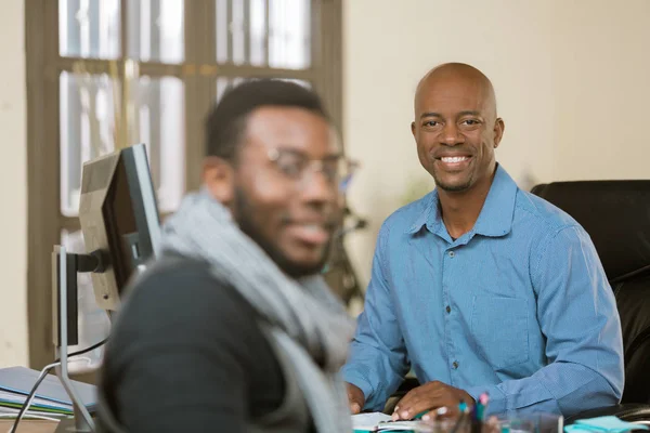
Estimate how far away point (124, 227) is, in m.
2.413
